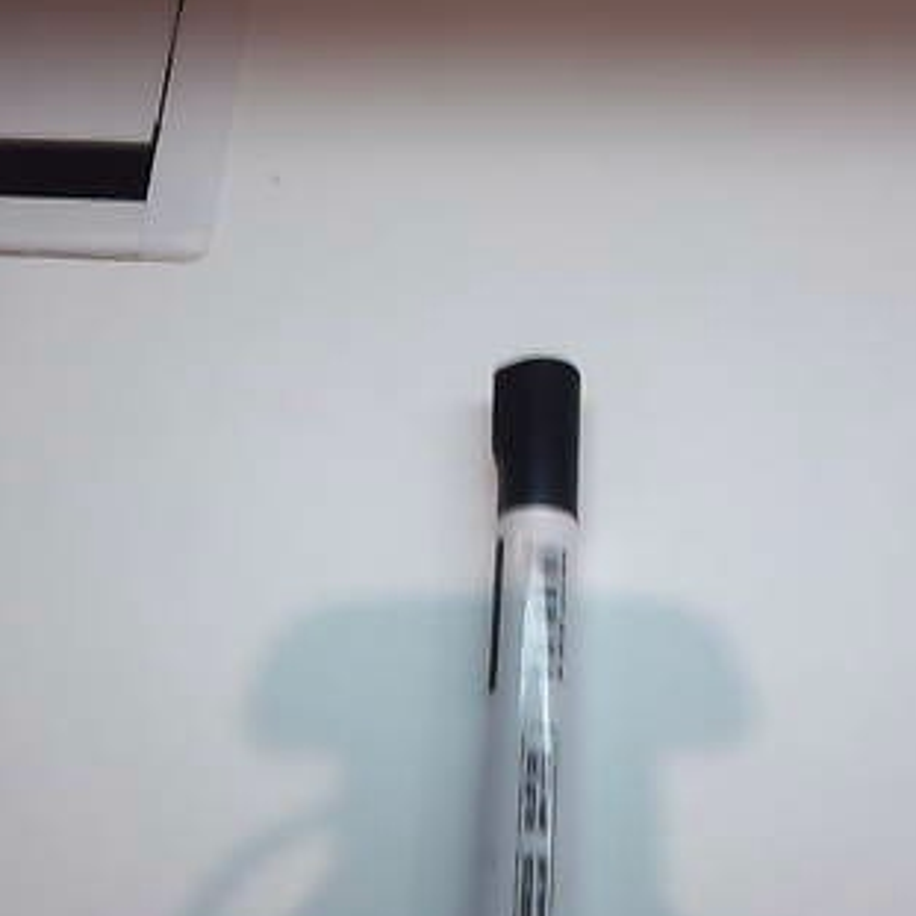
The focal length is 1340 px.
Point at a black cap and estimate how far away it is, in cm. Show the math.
Location: (537, 390)
Edge pixels: (493, 437), (578, 437)
Size in the image = 578 - 493 = 85 px
True size ≈ 1.6 cm
Depth = focal length * true size / size in the image = 1340 * 1.6 / 85 = 25.2 cm
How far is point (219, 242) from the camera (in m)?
0.28
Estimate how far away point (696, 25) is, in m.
0.31
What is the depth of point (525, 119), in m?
0.30
